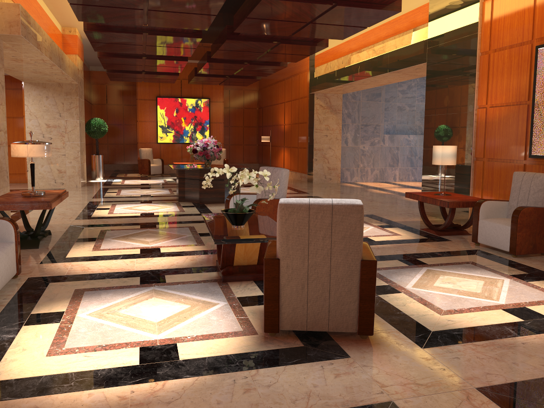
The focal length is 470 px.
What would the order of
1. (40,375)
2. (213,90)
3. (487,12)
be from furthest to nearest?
(213,90)
(487,12)
(40,375)

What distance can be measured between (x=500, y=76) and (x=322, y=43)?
404 centimetres

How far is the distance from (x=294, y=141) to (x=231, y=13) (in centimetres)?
610

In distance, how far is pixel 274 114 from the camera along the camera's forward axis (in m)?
18.2

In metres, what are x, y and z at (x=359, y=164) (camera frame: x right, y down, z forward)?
(2.79, -0.64, 14.95)

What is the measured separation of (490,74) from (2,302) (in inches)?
268

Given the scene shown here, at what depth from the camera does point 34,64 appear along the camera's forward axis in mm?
9114

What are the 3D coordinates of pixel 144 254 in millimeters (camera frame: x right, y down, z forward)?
(-1469, 803, 5436)

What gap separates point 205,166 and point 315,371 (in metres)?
7.78

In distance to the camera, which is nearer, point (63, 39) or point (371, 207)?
point (371, 207)

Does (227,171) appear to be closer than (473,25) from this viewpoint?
Yes

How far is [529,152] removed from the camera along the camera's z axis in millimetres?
6247

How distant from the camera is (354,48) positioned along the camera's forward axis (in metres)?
11.5

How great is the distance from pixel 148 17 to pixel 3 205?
386 cm

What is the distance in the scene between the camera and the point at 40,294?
4.04 m

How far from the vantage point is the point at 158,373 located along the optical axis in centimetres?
270

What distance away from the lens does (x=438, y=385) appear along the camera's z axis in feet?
8.52

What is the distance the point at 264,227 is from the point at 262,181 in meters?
1.88

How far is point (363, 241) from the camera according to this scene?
11.3 feet

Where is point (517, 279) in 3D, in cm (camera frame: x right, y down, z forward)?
(239, 92, 460)

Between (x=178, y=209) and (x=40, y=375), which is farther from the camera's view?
(x=178, y=209)

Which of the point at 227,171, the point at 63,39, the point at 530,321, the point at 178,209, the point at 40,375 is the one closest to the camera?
the point at 40,375

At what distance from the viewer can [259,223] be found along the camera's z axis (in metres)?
4.78
